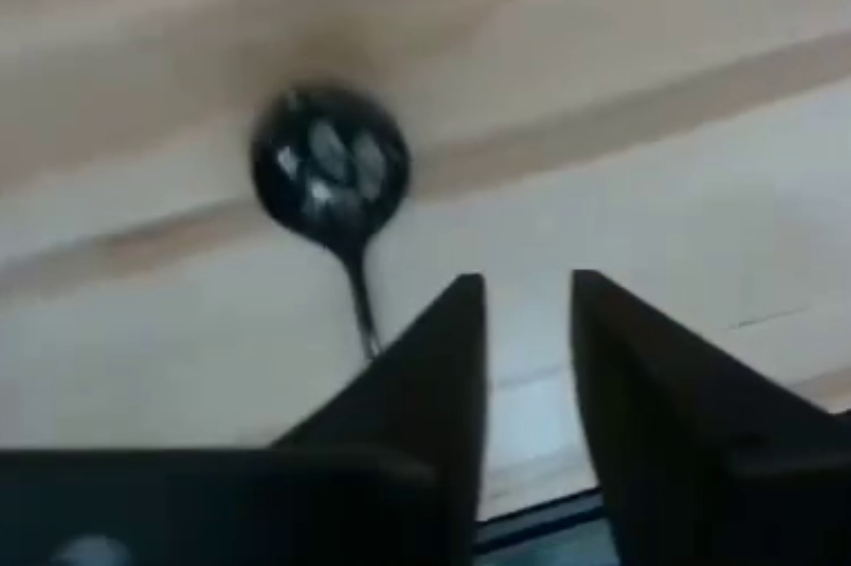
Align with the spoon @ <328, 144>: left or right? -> The spoon @ <328, 144>? left.
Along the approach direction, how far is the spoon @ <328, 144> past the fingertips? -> Approx. 7.6 cm.
